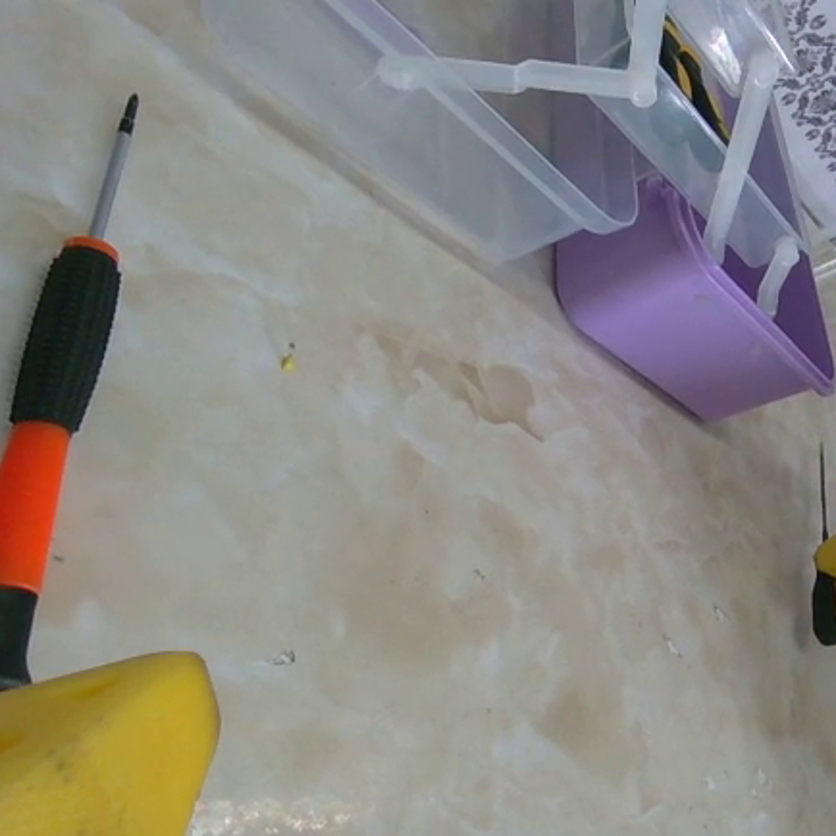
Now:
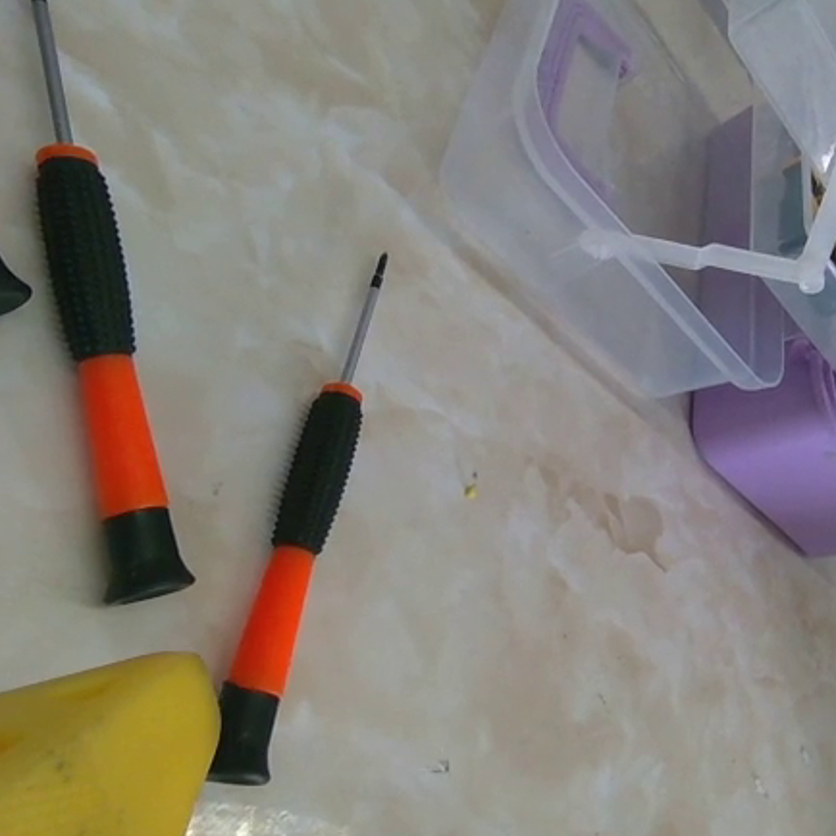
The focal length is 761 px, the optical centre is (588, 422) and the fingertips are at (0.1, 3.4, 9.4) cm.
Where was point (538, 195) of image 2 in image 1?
[315, 14]
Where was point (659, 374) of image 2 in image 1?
[511, 234]
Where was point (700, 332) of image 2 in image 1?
[538, 172]
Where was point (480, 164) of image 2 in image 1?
out of view
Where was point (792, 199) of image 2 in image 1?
[620, 11]
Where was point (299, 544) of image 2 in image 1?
[43, 418]
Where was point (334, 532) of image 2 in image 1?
[98, 407]
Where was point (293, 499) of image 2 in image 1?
[31, 369]
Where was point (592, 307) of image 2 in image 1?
[415, 158]
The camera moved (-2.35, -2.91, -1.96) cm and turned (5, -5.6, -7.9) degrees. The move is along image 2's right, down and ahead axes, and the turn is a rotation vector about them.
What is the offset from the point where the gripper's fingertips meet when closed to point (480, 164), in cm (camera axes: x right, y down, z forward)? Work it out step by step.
Same point in image 1: out of view, so can't triangulate
Estimated depth: about 24.4 cm
Right of the camera = (x - centre x) * depth / focal length = (480 - 588) * 24.4 / 761 = -3.5 cm
Down from the camera = (y - centre y) * depth / focal length = (164 - 422) * 24.4 / 761 = -8.3 cm
From the fingertips = (right, down, depth) - fingertips = (-3.5, -8.3, 24.4) - (0.1, 3.4, 9.4) = (-3.6, -11.7, 15.0) cm
Between the fingers? no
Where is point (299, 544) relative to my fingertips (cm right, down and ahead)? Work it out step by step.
Same point in image 1: (43, 418)
Lens distortion: small
With the camera's turn undone = (43, 418) rotated by (-5, 5.6, 7.9) degrees = (150, 417)
Parallax in x = 150 - 299 = -149 px
Pixels from centre = 150 - 588 = -438 px
Depth = (focal length * move right - pixels from centre * move ahead) / parallax = (761 * (-2.35) - (-438) * (-1.96)) / (-149) = (-1788.35 - 858.48) / (-149) = -2646.83 / (-149) = 17.8 cm
Right of the camera = (x - centre x) * depth / focal length = (299 - 588) * 17.8 / 761 = -6.8 cm
Down from the camera = (y - centre y) * depth / focal length = (544 - 422) * 17.8 / 761 = 2.9 cm
From the fingertips = (right, down, depth) - fingertips = (-6.8, 2.9, 17.8) - (0.1, 3.4, 9.4) = (-6.9, -0.5, 8.4) cm
Between the fingers? no
